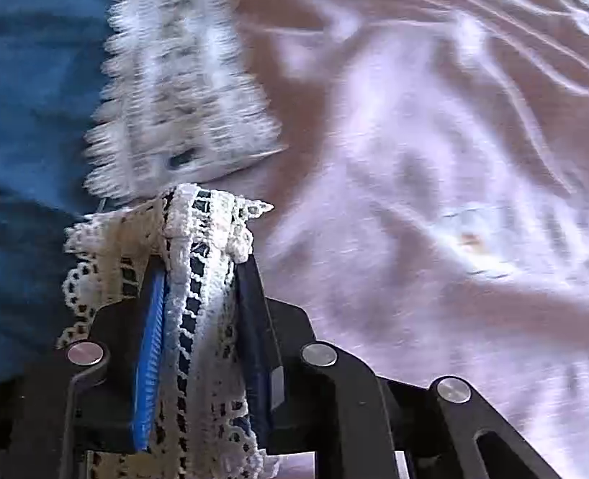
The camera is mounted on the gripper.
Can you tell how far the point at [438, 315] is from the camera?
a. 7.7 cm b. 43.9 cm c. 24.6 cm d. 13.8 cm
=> d
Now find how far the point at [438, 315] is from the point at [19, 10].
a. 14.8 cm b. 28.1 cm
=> b
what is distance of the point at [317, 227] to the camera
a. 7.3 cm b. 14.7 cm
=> b
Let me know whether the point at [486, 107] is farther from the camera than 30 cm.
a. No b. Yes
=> a
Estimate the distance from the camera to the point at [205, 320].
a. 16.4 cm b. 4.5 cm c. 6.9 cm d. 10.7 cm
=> d
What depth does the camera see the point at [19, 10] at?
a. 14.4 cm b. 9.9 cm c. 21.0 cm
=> c
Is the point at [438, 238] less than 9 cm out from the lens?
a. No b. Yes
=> a
